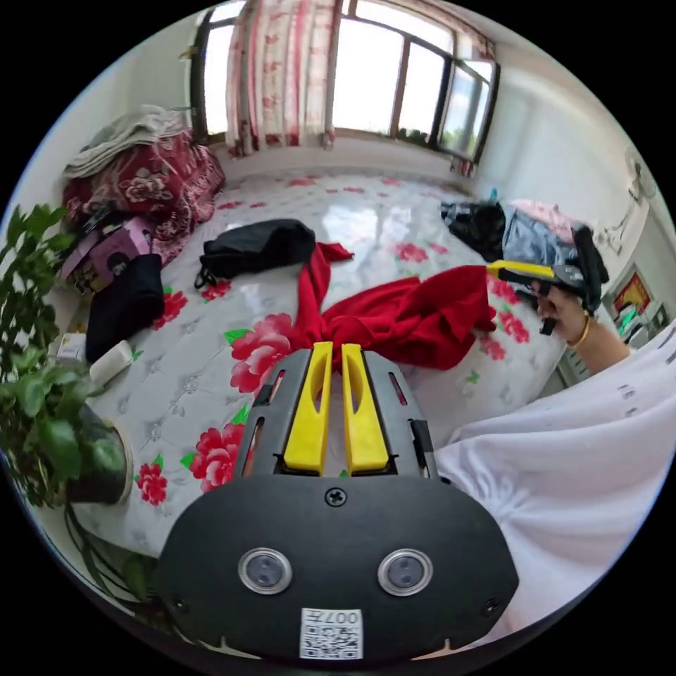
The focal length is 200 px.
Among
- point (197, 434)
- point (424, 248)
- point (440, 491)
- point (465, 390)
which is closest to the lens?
point (440, 491)

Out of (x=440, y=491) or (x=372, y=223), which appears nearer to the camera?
(x=440, y=491)

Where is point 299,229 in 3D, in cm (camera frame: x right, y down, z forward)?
(-9.8, -27.5, 42.9)

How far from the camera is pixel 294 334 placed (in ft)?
1.14

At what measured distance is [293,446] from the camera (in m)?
0.07

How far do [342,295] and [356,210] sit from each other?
1.864ft

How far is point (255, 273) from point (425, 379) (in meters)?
0.44

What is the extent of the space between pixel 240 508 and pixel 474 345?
1.530 feet

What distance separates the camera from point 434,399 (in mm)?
300

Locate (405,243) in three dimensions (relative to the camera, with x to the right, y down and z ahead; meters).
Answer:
(0.217, -0.334, 0.591)

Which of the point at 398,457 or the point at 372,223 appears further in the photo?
the point at 372,223

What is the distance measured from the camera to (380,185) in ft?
3.49

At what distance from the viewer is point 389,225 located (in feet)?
2.18

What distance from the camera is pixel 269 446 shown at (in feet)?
0.21

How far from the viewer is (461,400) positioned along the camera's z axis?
300 mm

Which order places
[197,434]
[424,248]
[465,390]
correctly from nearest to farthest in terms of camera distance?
1. [197,434]
2. [465,390]
3. [424,248]

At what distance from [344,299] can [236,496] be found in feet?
1.23

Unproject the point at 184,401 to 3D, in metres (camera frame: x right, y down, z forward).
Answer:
(-0.261, 0.097, 0.261)

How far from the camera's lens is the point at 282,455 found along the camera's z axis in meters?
0.06

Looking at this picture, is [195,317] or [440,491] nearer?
[440,491]

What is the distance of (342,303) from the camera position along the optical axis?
0.38m

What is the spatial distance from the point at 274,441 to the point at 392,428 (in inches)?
1.78

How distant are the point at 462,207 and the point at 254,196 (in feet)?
3.50
